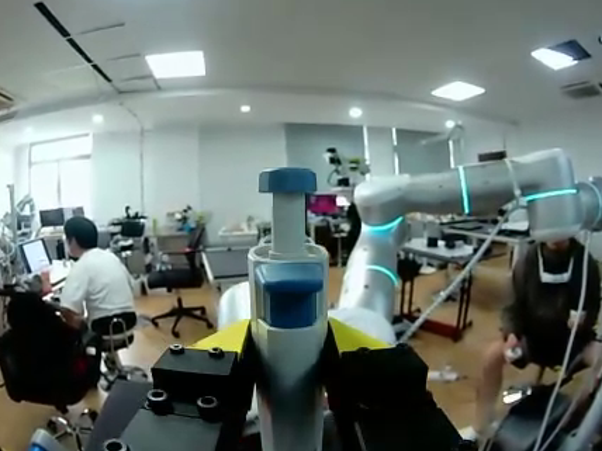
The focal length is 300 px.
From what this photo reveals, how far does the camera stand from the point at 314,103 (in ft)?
13.487

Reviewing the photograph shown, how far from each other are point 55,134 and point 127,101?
2.218 m

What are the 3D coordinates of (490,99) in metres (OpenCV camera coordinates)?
(3.061, -1.964, 3.769)

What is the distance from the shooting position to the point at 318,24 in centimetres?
210.7

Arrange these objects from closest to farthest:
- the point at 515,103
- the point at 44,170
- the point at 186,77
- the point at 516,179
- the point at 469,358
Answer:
the point at 516,179, the point at 469,358, the point at 186,77, the point at 515,103, the point at 44,170

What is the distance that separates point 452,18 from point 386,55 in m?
0.972

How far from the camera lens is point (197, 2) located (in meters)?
1.605

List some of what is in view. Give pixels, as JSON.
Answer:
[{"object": "pipette", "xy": [287, 281]}]

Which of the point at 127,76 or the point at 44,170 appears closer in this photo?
the point at 127,76

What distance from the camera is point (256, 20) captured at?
1988 mm

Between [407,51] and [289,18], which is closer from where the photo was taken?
[289,18]

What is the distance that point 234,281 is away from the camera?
174.2 centimetres

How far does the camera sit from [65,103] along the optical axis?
2786mm

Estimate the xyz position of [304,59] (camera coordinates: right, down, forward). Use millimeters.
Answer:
(54, -1777, 2858)

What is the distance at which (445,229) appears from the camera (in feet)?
12.432

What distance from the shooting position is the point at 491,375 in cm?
107.9

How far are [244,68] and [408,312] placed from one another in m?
3.083

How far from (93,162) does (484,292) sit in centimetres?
639.4
